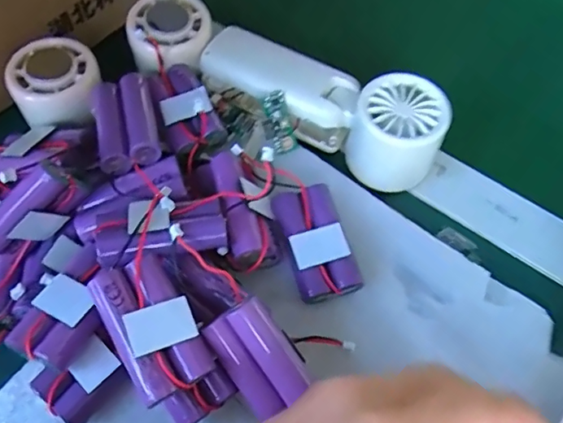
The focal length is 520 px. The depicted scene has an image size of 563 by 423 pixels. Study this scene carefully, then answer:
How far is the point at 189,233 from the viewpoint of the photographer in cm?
27.3

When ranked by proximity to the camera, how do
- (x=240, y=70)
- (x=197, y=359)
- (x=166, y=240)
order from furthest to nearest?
(x=240, y=70) → (x=166, y=240) → (x=197, y=359)

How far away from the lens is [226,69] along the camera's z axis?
0.366 meters

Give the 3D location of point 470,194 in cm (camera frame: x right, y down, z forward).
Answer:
(12.4, -1.1, 34.3)

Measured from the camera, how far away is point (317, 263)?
0.963 feet

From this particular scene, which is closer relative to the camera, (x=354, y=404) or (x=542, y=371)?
(x=354, y=404)

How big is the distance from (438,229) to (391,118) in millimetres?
79

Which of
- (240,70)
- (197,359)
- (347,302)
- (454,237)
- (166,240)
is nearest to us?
(197,359)

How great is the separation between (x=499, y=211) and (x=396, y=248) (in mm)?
76

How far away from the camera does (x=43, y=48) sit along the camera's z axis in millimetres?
345

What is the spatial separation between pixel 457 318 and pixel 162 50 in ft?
0.806

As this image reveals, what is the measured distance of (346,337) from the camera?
0.289 metres

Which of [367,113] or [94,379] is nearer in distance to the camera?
[94,379]

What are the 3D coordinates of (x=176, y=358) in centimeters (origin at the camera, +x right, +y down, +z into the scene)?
(-4.8, 6.7, 24.0)

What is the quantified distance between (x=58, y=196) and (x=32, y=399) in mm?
110

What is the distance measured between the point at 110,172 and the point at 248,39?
14.0 cm

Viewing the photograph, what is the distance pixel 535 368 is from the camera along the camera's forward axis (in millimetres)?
278

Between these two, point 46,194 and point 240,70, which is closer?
point 46,194

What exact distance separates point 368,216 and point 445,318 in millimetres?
75

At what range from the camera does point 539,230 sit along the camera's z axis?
330mm

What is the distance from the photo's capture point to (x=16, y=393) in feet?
0.926

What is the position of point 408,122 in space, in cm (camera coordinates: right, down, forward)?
(7.3, -5.2, 30.5)

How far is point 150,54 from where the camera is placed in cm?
35.2
